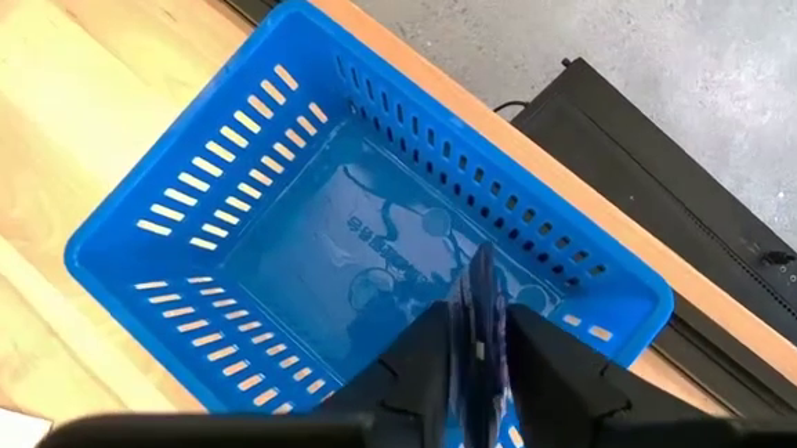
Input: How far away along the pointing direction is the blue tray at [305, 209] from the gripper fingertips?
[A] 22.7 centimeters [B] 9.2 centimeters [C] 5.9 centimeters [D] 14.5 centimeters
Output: B
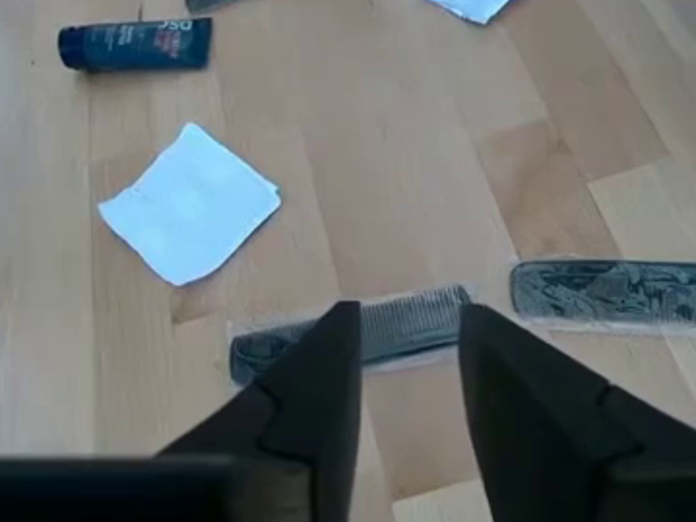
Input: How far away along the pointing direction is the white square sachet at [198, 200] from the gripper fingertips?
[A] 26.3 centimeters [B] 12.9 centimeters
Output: A
